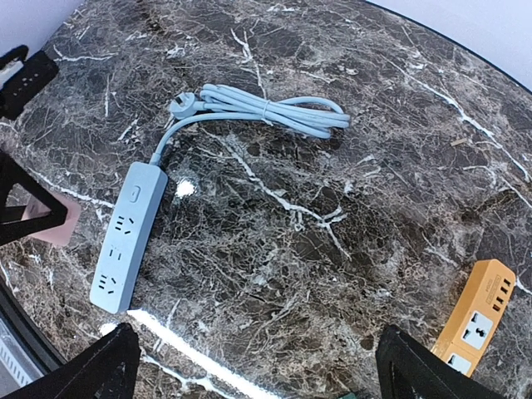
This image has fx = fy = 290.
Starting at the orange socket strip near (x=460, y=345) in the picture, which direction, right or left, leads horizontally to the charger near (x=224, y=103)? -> left
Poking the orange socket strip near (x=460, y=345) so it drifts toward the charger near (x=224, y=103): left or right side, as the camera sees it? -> right
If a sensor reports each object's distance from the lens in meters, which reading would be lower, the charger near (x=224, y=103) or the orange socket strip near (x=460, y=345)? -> the orange socket strip
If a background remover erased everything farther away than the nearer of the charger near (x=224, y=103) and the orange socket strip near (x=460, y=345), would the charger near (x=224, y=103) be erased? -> yes
